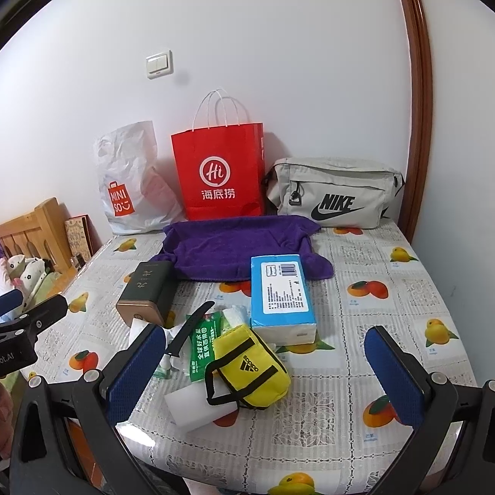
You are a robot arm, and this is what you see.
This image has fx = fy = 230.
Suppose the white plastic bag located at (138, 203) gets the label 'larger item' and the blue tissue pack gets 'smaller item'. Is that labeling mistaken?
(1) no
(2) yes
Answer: 1
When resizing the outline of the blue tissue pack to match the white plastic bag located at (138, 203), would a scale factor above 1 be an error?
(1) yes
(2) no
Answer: 2
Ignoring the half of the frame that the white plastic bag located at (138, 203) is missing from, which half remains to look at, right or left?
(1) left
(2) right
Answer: 1
